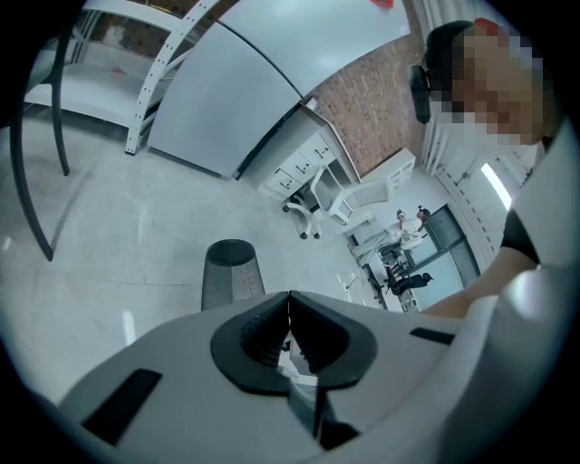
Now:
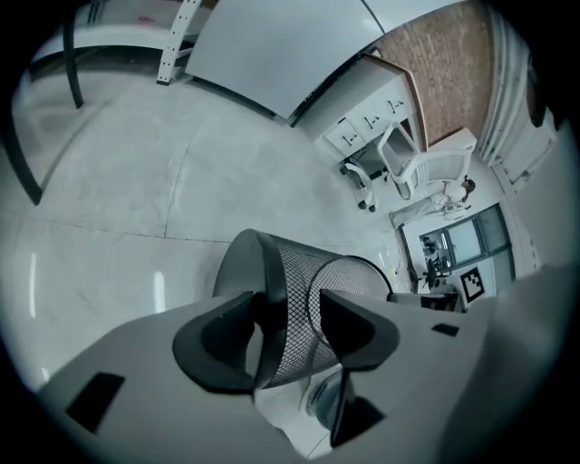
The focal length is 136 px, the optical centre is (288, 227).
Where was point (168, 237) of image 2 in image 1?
[149, 284]
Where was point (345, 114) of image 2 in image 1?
[280, 166]
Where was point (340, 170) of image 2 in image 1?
[283, 209]
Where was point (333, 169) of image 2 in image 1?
[277, 209]
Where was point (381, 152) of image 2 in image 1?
[314, 191]
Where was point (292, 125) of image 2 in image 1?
[237, 178]
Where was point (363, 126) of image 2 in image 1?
[296, 172]
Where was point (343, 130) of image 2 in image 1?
[280, 178]
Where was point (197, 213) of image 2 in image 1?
[164, 265]
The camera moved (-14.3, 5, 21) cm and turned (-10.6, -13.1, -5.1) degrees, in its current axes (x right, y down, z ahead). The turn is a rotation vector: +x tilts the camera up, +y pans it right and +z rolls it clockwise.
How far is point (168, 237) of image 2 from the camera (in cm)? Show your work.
Match in image 1: (149, 284)
Lens distortion: too large to triangulate
Estimated depth: about 20.9 cm
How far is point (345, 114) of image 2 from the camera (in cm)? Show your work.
Match in image 1: (280, 166)
Lens distortion: too large to triangulate
Estimated depth: about 63.5 cm
